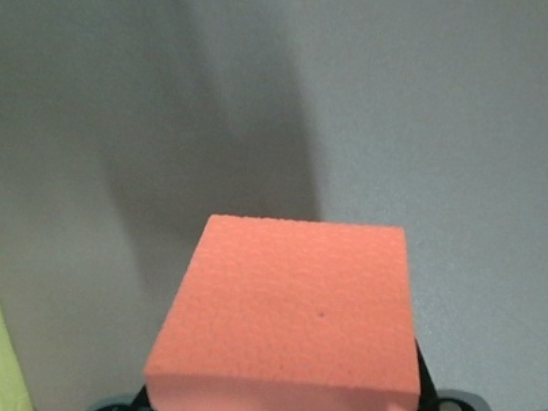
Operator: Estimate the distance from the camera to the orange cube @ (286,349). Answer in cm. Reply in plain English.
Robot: Estimated at 11.7 cm.
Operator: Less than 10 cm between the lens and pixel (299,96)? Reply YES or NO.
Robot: NO
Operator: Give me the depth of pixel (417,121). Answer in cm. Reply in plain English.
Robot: That's 22.9 cm.
